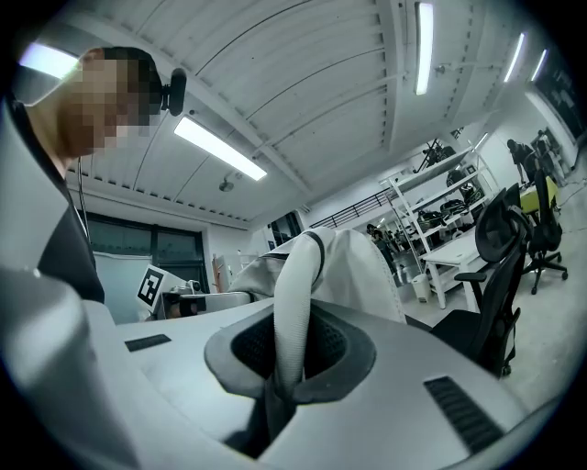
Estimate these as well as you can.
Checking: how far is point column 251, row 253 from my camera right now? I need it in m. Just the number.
3.455

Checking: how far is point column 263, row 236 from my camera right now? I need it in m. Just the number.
4.257

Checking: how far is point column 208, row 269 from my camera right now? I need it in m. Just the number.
2.382

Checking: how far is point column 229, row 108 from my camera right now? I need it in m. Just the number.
1.078

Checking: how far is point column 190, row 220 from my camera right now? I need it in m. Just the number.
2.347

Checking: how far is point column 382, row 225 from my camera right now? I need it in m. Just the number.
7.111

